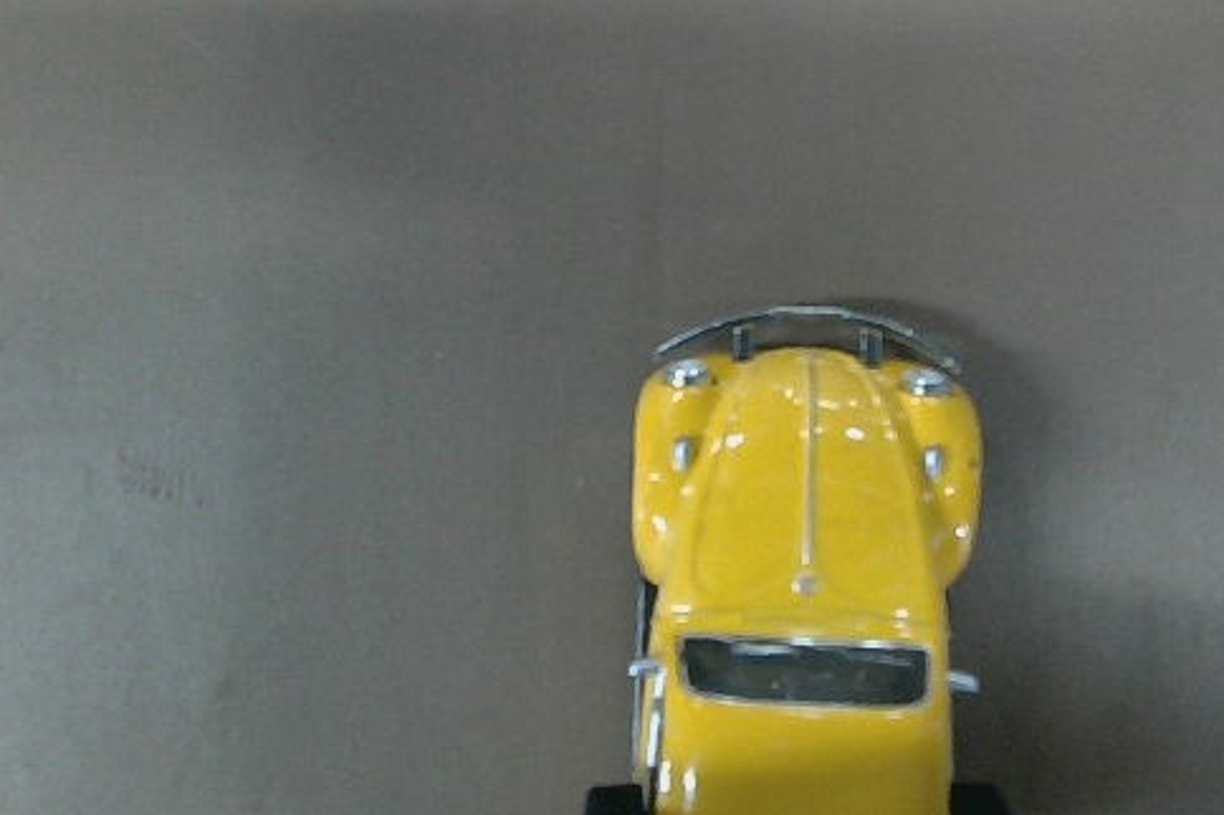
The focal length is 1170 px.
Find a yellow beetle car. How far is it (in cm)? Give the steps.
Pixel: (805, 434)
Edge pixels: (633, 668), (949, 668)
Apparent size = 949 - 633 = 316 px
Actual size ~ 4.0 cm
Distance = focal length * actual size / apparent size = 1170 * 4.0 / 316 = 14.8 cm
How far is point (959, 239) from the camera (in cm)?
18.0
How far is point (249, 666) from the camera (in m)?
0.185
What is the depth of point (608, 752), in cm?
18.4
